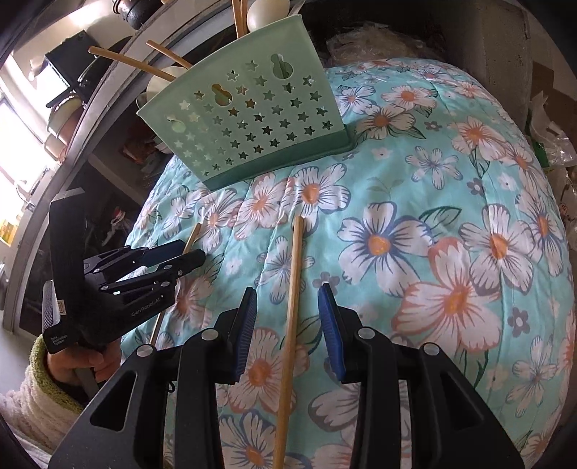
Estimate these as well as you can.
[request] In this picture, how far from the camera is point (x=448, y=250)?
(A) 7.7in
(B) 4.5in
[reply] (B) 4.5in
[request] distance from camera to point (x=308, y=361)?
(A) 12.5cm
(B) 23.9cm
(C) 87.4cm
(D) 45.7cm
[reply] (A) 12.5cm
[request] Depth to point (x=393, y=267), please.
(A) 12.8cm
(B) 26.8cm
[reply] (A) 12.8cm
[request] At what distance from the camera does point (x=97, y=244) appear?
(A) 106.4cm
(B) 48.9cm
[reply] (A) 106.4cm
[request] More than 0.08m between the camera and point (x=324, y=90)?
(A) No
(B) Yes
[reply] (B) Yes
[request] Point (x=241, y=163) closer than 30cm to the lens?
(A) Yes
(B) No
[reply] (A) Yes
